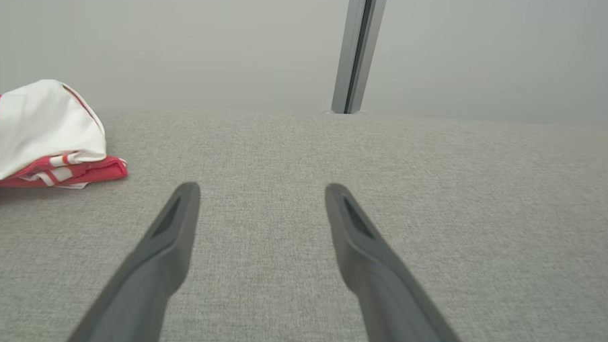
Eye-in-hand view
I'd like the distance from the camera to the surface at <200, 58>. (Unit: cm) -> The depth is 62.8 cm.
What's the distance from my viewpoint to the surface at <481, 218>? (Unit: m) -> Somewhere near 0.260 m.
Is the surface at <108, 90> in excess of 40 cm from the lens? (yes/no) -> Yes.
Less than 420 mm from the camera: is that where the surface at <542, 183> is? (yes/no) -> Yes.
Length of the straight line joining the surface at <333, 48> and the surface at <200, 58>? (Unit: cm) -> I get 26.2 cm.
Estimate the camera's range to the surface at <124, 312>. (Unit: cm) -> I'd estimate 6.1 cm.
